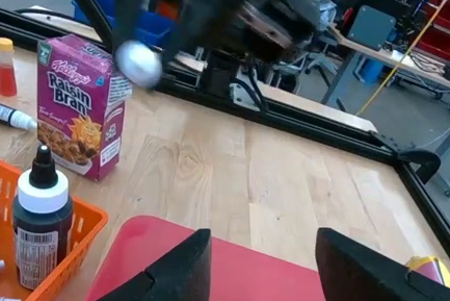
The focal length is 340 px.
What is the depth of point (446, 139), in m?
2.75
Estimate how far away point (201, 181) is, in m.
0.41
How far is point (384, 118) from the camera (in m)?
3.37
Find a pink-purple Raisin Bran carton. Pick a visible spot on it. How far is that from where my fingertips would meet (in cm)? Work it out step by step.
Where the fingertips would meet: at (263, 241), depth ≈ 10.9 cm
Pink-purple Raisin Bran carton: at (84, 89), depth ≈ 28.4 cm
Forward = object depth - fingertip depth = 28.4 - 10.9 = 17.5 cm
Right of the fingertips ≈ -13.5 cm
Down from the fingertips ≈ -9.9 cm
Distance = sqrt(forward^2 + right^2 + down^2) = sqrt(17.5^2 + (-13.5)^2 + (-9.9)^2) = 24.2 cm
